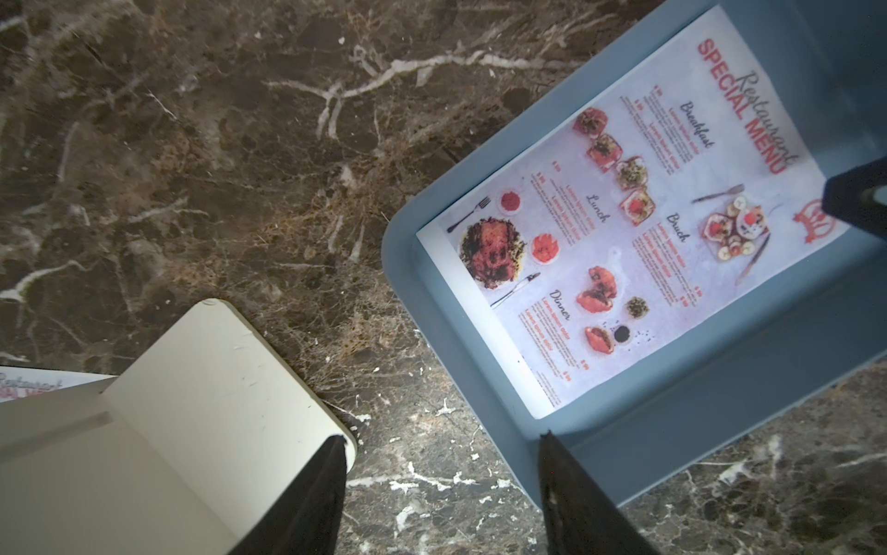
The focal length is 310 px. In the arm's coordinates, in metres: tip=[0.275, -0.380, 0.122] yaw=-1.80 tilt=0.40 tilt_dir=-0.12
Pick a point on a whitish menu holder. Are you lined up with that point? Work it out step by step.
Whitish menu holder: pixel (191, 384)
Where the gripper would land: (447, 346)
Error right in the picture: about -0.167 m
Error up in the picture: about -0.023 m
Picture right, in the arm's axes = (cos(yaw), sin(yaw)) = (cos(-1.80), sin(-1.80)) = (-0.227, -0.974)
Picture up, in the arm's axes = (-sin(yaw), cos(yaw)) = (0.974, -0.227)
Move = error right * picture right + error up * picture up = -0.167 * (-0.227, -0.974) + (-0.023) * (0.974, -0.227) = (0.016, 0.168) m
New position = tip + move = (0.275, -0.380) + (0.016, 0.168) = (0.291, -0.212) m
Length of the move = sqrt(0.016^2 + 0.168^2) = 0.169 m
Lined up (within 0.02 m)? 0.169 >= 0.02, so no
